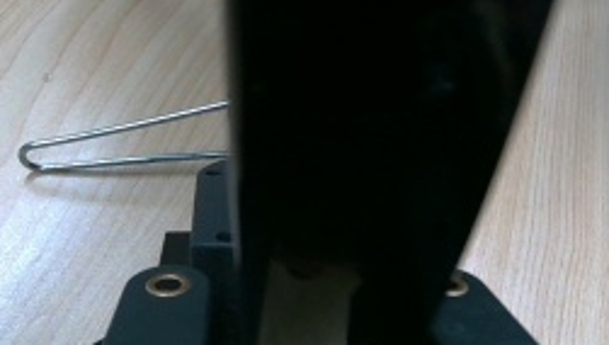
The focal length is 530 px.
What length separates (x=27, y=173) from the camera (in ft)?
0.537

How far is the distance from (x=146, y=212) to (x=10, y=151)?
0.169 ft

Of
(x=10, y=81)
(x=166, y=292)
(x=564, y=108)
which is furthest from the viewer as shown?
(x=564, y=108)

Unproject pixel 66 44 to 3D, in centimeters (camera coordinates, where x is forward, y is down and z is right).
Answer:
(20.3, -5.1, -9.4)

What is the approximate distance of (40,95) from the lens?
18.4cm

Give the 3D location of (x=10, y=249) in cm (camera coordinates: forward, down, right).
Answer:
(14.7, 2.3, -8.8)

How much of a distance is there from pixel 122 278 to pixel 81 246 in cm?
1.7

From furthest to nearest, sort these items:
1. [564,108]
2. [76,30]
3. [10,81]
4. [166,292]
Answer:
1. [564,108]
2. [76,30]
3. [10,81]
4. [166,292]

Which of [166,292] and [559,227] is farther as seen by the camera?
[559,227]

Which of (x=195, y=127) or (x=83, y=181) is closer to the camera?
(x=83, y=181)

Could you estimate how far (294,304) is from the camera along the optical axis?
0.062 m

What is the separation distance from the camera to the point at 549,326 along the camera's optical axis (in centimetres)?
17.8

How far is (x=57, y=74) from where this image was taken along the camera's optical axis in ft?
0.631

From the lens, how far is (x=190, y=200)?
0.569ft

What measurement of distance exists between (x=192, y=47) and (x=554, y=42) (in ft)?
0.583

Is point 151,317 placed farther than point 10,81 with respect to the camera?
No

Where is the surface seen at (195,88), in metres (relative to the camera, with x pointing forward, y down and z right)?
(0.205, -0.032, -0.043)

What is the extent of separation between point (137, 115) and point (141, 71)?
0.023 metres

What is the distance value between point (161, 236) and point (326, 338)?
106 millimetres

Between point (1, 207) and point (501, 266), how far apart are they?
0.166m

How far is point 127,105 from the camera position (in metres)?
0.191

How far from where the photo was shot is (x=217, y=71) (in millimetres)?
213

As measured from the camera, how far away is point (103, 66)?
0.200m
